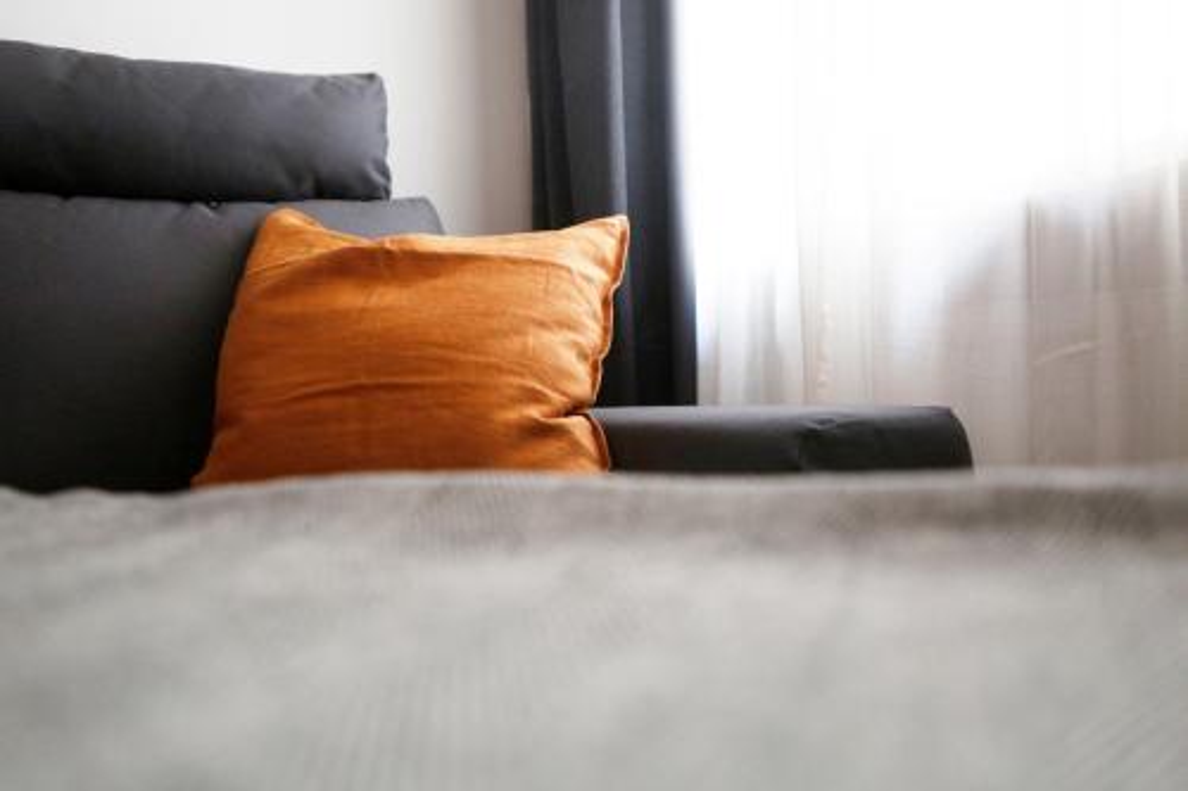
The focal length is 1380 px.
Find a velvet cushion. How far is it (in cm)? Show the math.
Pixel: (414, 350)
Edge pixels: (219, 378), (609, 326)
Span in the image = sqrt((609 - 219)^2 + (378 - 326)^2) = 393 px
True span: about 42.0 cm
Distance from the camera = focal length * true span / span in the image = 1380 * 42.0 / 393 = 147.5 cm
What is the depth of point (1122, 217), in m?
1.561
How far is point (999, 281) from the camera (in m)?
1.666
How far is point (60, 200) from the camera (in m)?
1.672
